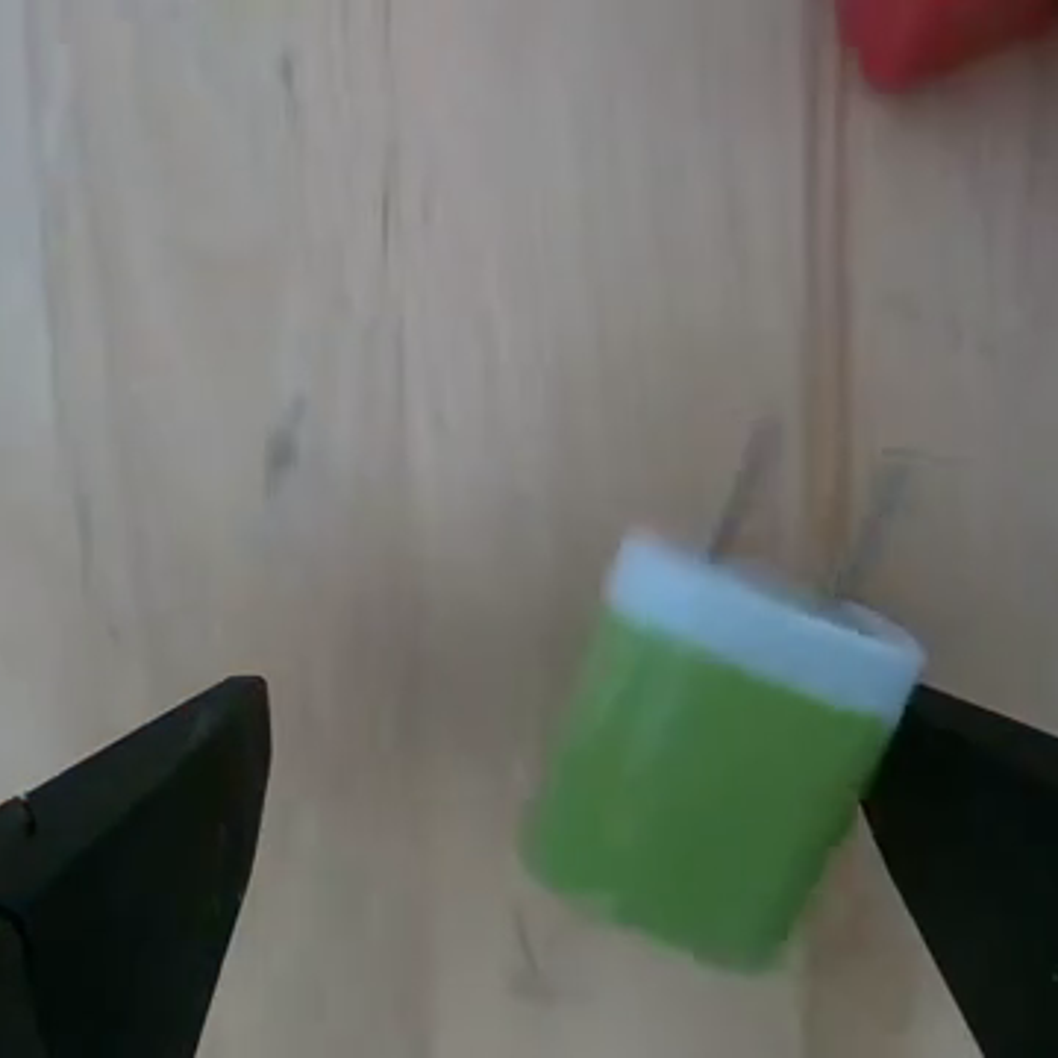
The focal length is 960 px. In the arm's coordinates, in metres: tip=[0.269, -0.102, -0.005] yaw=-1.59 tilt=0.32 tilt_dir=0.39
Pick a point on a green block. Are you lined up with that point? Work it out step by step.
Green block: pixel (718, 771)
Where the gripper would land: (554, 704)
Error right in the picture ~ 0.016 m
Error up in the picture ~ -0.002 m
Picture right, in the arm's axes = (cos(yaw), sin(yaw)) = (cos(-1.59), sin(-1.59)) = (-0.019, -1.000)
Picture up, in the arm's axes = (-sin(yaw), cos(yaw)) = (1.000, -0.019)
Move = error right * picture right + error up * picture up = 0.016 * (-0.019, -1.000) + (-0.002) * (1.000, -0.019) = (-0.002, -0.016) m
New position = tip + move = (0.269, -0.102) + (-0.002, -0.016) = (0.267, -0.118) m
Length of the move = sqrt((-0.002)**2 + (-0.016)**2) = 0.016 m
Lined up (within 0.02 m)? 0.016 < 0.02, so yes
